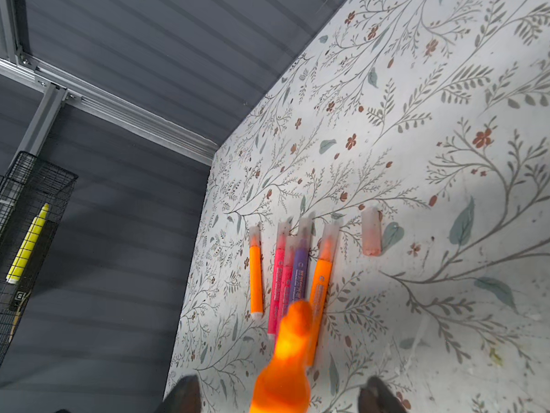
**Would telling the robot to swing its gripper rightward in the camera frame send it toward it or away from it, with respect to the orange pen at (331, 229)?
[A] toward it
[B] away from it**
A

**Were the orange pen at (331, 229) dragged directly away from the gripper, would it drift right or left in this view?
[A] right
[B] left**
A

